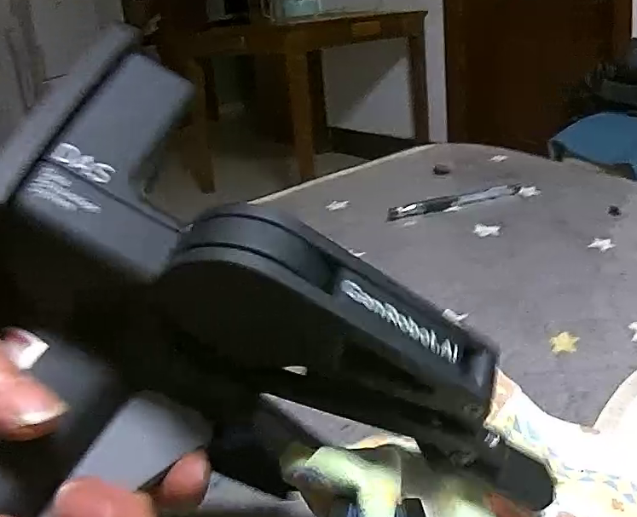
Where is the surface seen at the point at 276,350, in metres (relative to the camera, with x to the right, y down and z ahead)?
(-0.010, 0.021, 0.148)

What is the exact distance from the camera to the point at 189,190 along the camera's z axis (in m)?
3.156

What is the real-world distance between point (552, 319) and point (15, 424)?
33.8 cm

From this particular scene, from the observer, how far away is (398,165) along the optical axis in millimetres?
725

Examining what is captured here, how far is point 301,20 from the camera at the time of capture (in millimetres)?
2445

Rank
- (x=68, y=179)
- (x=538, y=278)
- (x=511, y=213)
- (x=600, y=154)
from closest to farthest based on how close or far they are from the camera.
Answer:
(x=68, y=179)
(x=538, y=278)
(x=511, y=213)
(x=600, y=154)

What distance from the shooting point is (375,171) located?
2.343ft

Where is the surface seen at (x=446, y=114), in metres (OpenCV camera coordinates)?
(0.559, -0.658, 2.768)

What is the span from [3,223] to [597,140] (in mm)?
1470

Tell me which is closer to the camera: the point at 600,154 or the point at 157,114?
the point at 157,114

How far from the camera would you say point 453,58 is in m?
2.632

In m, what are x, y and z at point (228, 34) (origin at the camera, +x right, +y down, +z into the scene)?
(-0.393, -0.973, 2.608)

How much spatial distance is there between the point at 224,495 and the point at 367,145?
3028mm

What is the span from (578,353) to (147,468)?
0.914 feet

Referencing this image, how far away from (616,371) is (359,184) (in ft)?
1.283

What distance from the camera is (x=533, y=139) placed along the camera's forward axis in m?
2.485

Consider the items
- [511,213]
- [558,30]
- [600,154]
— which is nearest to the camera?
[511,213]

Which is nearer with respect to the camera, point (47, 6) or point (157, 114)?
point (157, 114)

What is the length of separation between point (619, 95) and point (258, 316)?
61.42 inches

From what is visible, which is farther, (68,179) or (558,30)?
(558,30)

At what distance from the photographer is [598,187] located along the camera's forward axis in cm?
61.3

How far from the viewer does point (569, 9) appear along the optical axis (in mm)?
2160

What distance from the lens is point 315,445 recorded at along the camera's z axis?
217 mm
